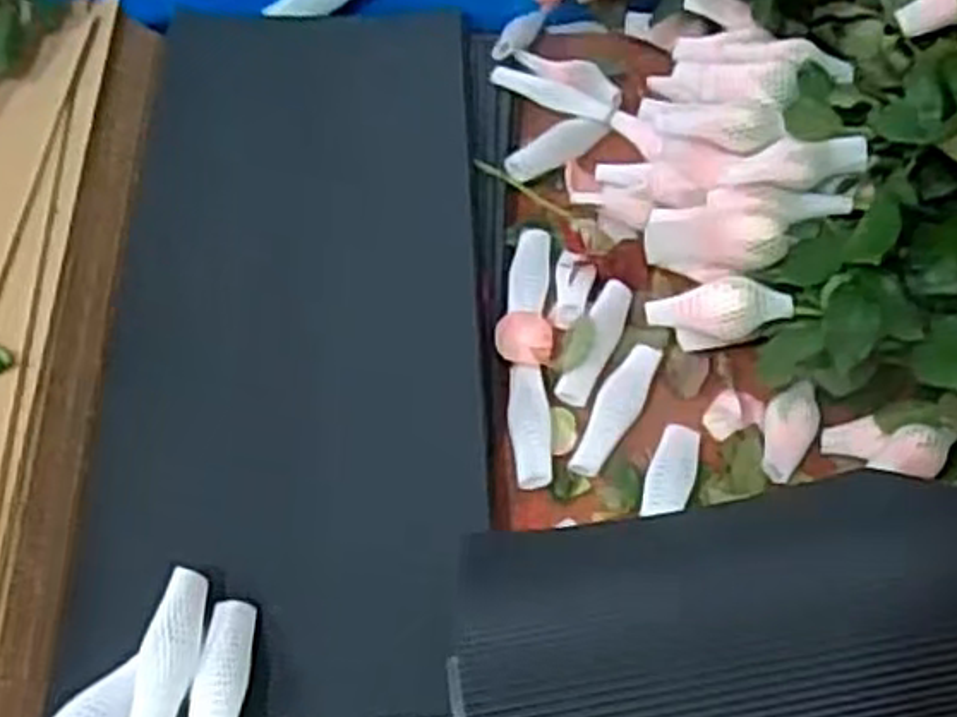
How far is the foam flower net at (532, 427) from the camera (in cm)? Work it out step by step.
Endpoints: (524, 365), (535, 490)
True size ≈ 7.2 cm
Size in the image = √((535 − 524)² + (490 − 365)²) = 125 px
Focal length ≈ 1080 px
Depth = focal length × true size / size in the image = 1080 × 7.2 / 125 = 62.2 cm
